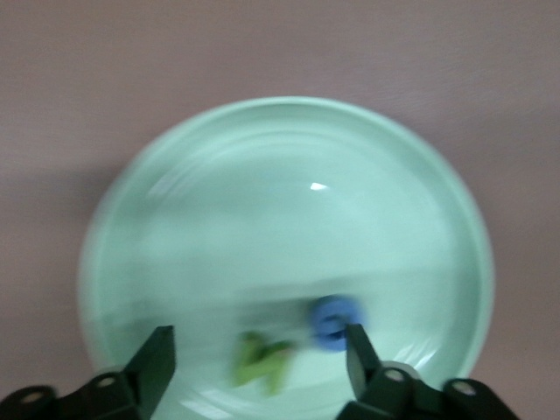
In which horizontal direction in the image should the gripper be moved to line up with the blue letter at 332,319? Right
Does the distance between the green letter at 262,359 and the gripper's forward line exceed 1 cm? Yes
